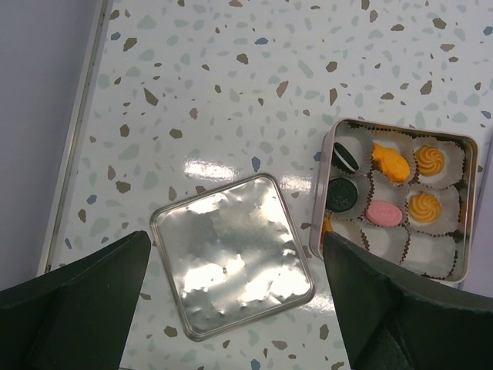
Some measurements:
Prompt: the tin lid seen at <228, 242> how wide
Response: ~7.3 in

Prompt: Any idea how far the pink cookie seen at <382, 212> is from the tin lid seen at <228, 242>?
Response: ~8.1 in

